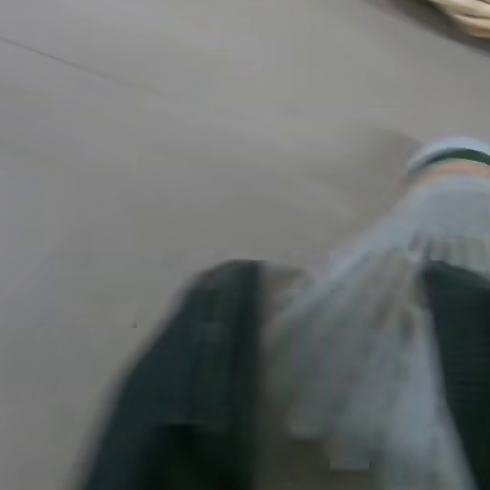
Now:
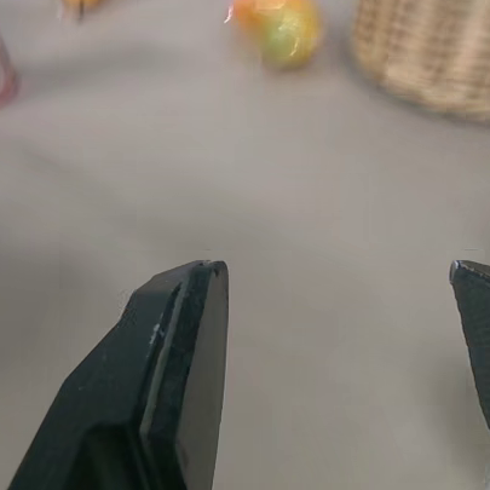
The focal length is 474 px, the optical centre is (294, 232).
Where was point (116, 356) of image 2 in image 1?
on the gripper
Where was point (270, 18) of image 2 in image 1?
out of view
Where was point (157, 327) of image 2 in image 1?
on the gripper
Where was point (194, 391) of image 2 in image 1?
on the gripper
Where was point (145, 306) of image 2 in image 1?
on the gripper
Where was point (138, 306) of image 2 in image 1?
on the gripper
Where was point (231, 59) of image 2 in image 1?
out of view
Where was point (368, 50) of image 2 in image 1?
out of view
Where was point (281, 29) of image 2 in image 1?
out of view
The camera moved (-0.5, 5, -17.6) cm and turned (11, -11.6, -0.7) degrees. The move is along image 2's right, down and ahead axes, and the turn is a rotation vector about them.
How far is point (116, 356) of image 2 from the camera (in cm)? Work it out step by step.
Same point in image 1: it moves with the camera, so can't triangulate
Estimated depth ≈ 6.3 cm
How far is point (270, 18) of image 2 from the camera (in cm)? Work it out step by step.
Same point in image 1: out of view, so can't triangulate
Estimated depth ≈ 39.0 cm
